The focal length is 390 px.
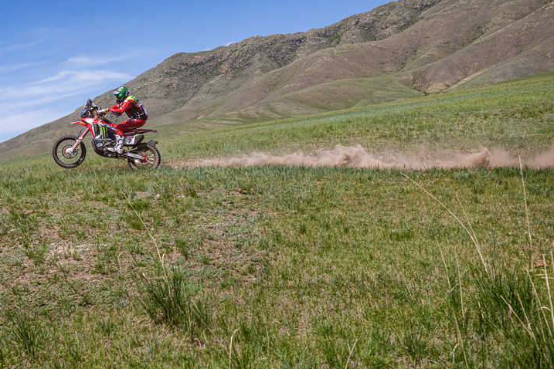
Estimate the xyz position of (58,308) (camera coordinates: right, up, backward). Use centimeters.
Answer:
(-348, -197, -626)

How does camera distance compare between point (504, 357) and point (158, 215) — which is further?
point (158, 215)

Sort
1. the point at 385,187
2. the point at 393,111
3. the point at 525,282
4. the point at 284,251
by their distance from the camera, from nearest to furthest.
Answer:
the point at 525,282 → the point at 284,251 → the point at 385,187 → the point at 393,111

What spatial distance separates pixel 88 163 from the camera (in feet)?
60.9

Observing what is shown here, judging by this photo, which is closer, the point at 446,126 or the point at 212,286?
the point at 212,286

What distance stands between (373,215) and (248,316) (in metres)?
5.68

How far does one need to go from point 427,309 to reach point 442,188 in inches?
324

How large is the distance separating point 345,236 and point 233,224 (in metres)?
2.78

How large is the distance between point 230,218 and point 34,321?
5.06 meters

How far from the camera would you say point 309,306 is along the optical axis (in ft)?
19.3

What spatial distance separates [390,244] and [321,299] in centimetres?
277

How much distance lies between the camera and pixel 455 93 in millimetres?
65374

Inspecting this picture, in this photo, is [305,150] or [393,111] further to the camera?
[393,111]

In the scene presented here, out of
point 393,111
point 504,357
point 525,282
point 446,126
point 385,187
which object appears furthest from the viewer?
point 393,111

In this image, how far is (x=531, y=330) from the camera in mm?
3616

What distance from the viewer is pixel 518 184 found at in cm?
1235

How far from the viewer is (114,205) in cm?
1035

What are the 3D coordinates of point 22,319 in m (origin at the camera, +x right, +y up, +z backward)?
(-3.66, -1.95, -5.66)

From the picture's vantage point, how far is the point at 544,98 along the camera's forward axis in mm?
30729

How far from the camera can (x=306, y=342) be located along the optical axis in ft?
15.8

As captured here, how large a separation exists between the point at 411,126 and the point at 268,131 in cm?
1320

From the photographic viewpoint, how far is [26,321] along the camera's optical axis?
556cm

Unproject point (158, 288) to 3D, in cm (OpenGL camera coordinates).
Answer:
(-173, -152, -575)
